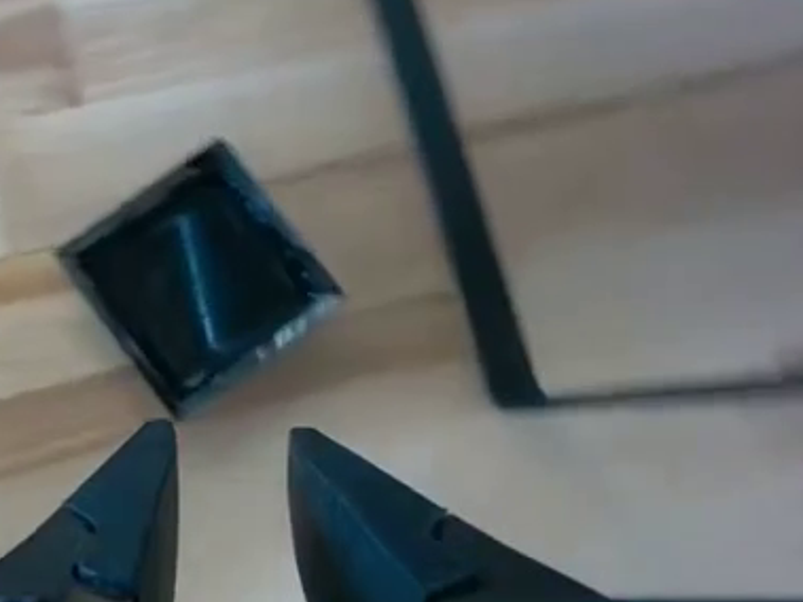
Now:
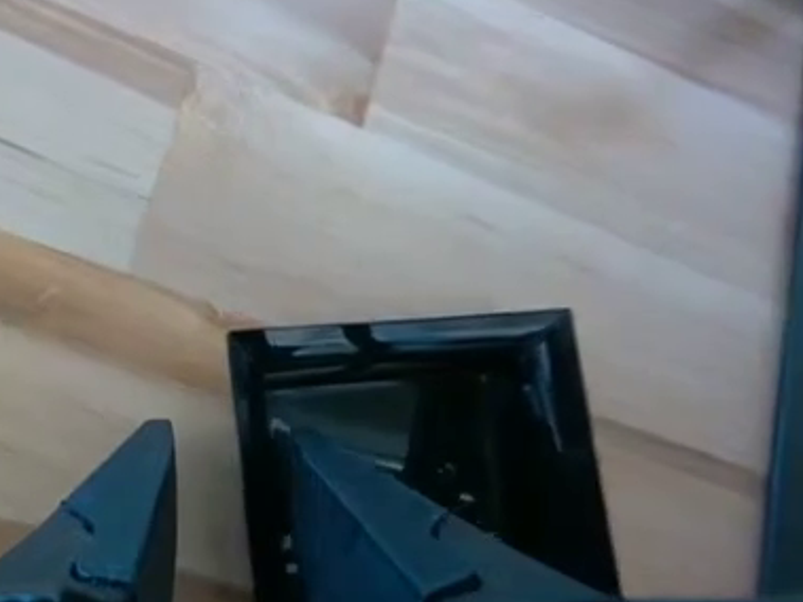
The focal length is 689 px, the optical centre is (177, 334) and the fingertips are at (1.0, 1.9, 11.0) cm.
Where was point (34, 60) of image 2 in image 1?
out of view
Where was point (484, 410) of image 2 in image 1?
[222, 204]
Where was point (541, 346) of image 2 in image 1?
[219, 163]
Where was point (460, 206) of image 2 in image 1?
[154, 111]
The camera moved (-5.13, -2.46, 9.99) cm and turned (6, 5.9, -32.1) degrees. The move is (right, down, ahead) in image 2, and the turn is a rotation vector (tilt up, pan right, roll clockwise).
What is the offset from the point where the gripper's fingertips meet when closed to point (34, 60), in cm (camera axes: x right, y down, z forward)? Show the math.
In image 1: out of view, so can't triangulate
Estimated depth ≈ 12.1 cm
Right of the camera = (x - centre x) * depth / focal length = (34 - 177) * 12.1 / 689 = -2.5 cm
Down from the camera = (y - centre y) * depth / focal length = (60 - 334) * 12.1 / 689 = -4.8 cm
Offset = (right, down, depth) - fingertips = (-2.5, -4.8, 12.1) - (1.0, 1.9, 11.0) = (-3.5, -6.7, 1.1) cm
Between the fingers? no
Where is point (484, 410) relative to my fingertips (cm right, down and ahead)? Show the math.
In image 1: (222, 204)
Lens distortion: small
With the camera's turn undone = (222, 204) rotated by (-6, -5.9, 32.1) degrees = (196, 298)
Disparity in x = 196 - 484 = -288 px
Pixels from centre = 196 - 177 = 19 px
Depth = (focal length * move right - pixels from centre * move ahead) / disparity = (689 * (-5.13) - 19 * 9.99) / (-288) = (-3534.57 - 189.81) / (-288) = -3724.38 / (-288) = 12.9 cm
Right of the camera = (x - centre x) * depth / focal length = (484 - 177) * 12.9 / 689 = 5.7 cm
Down from the camera = (y - centre y) * depth / focal length = (410 - 334) * 12.9 / 689 = 1.4 cm
Offset = (right, down, depth) - fingertips = (5.7, 1.4, 12.9) - (1.0, 1.9, 11.0) = (4.7, -0.5, 1.9) cm
Between the fingers? no
